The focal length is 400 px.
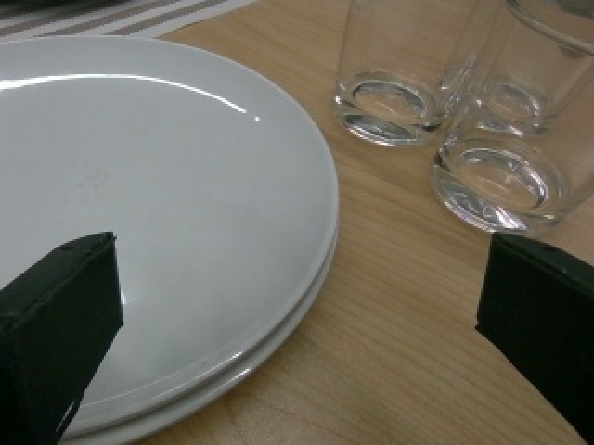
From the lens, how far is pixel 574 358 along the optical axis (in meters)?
0.072

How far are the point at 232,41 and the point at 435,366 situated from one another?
9.61 inches

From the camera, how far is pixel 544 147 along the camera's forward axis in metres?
0.159

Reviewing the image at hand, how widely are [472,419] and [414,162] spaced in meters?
0.129

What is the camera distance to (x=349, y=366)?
0.138 m

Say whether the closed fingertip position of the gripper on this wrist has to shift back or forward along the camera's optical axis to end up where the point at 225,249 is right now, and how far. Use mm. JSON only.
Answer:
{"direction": "forward", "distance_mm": 38}

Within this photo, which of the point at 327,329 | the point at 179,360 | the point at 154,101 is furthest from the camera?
the point at 154,101

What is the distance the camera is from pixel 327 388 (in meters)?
0.132

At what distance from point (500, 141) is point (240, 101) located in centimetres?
11.9

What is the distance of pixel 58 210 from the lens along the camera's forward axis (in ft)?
0.495

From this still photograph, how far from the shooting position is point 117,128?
186 millimetres

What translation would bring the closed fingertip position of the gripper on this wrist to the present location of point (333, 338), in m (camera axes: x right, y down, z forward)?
(0.013, 0.034, 0.031)

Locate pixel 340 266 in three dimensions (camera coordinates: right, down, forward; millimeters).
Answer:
(17, 18, 165)

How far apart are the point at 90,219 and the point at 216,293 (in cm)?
6.0

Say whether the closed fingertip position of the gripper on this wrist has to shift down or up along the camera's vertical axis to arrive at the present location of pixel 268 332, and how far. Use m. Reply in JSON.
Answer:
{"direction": "down", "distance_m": 0.025}

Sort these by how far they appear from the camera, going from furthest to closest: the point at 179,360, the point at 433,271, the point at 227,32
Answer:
1. the point at 227,32
2. the point at 433,271
3. the point at 179,360

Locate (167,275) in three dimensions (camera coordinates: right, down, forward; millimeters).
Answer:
(-46, 19, 141)

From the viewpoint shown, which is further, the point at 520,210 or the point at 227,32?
the point at 227,32

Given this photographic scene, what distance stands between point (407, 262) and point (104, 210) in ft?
0.412

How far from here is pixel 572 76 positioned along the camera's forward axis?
13.8 centimetres

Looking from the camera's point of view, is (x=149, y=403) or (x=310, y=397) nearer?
(x=149, y=403)

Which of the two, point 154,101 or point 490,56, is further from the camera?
point 154,101

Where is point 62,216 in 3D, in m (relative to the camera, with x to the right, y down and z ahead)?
(-0.091, -0.003, 0.150)

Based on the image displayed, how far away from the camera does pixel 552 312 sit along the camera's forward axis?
0.076 meters

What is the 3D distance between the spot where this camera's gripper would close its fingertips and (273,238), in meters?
0.041

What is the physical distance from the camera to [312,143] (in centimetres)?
17.8

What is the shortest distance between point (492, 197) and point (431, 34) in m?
0.075
